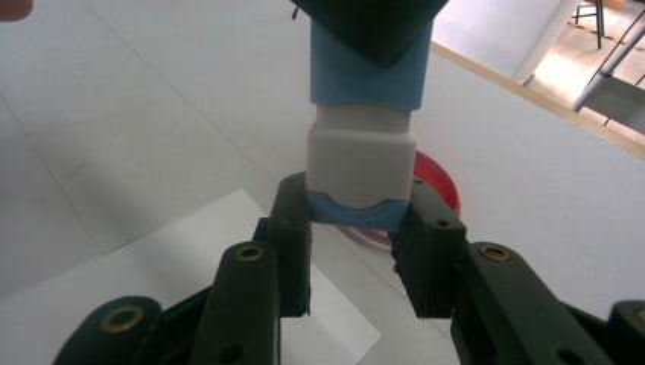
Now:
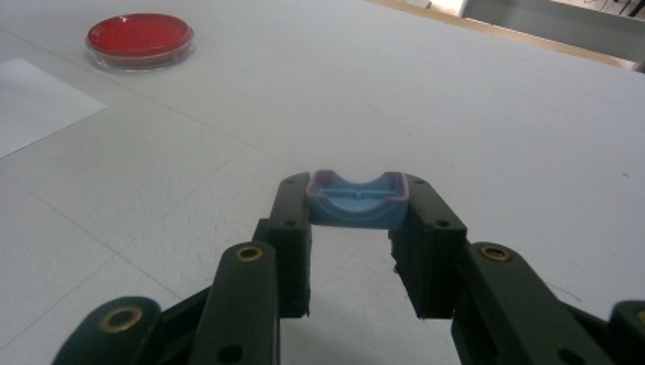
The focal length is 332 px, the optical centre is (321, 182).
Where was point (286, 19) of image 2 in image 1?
[533, 164]
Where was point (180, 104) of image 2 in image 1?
hidden
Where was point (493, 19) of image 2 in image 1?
[616, 114]
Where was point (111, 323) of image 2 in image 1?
on the gripper
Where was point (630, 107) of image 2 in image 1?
out of view
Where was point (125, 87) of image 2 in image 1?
[390, 286]
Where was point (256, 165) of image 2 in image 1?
out of view
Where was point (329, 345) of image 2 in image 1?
out of view
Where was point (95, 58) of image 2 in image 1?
hidden
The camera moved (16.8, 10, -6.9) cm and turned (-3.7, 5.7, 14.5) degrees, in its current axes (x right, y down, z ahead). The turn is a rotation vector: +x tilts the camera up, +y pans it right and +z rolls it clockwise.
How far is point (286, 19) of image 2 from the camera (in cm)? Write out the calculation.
Same point in image 1: (533, 164)
Lens distortion: small
Without the rotation = (533, 164) rotated by (3.7, -5.7, -14.5) degrees = (478, 98)
Parallax in x = 478 - 286 = 192 px
Pixels from centre = 478 - 321 = 157 px
Depth = (focal length * move right - pixels from centre * move ahead) / parallax = (332 * 16.8 - 157 * (-6.9)) / 192 = (5577.6 - (-1083.3)) / 192 = 6660.9 / 192 = 34.7 cm
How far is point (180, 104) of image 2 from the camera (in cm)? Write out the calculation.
Same point in image 1: hidden, so can't triangulate
Depth ≈ 22.7 cm
